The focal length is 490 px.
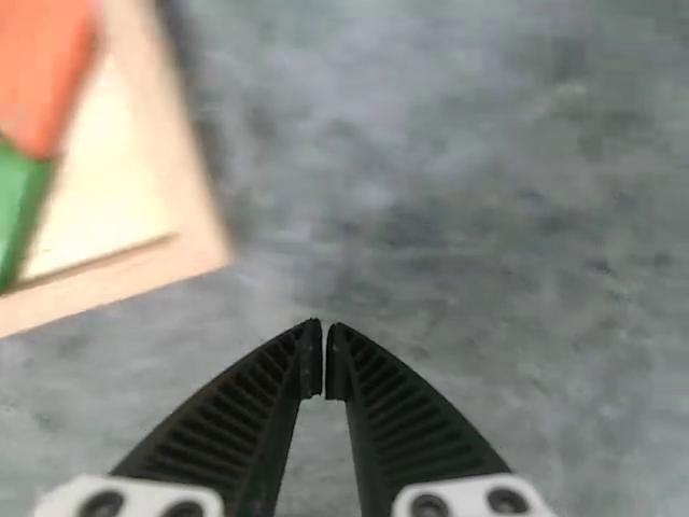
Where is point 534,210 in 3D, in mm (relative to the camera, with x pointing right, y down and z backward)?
(51, -11, -128)

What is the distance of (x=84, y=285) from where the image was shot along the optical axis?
0.403ft

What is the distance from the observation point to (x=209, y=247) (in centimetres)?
11.9

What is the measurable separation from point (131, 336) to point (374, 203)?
7.7cm

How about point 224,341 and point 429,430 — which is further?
point 224,341

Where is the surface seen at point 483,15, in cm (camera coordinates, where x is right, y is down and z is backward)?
(3.4, -5.6, -11.6)

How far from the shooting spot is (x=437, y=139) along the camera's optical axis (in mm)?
123

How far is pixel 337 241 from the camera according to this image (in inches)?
5.11

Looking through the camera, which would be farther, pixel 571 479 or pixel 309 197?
pixel 571 479

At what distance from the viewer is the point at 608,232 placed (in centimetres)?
13.0

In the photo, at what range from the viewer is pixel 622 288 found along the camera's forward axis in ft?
0.440

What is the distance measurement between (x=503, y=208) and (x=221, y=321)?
8.2cm

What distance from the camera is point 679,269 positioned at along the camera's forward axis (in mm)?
133

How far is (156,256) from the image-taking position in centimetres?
12.0

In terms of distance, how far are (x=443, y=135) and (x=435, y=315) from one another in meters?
0.049

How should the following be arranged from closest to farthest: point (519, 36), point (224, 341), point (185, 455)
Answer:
point (185, 455) < point (519, 36) < point (224, 341)

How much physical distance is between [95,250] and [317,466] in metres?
0.089

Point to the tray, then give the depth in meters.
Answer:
(120, 269), 0.121 meters
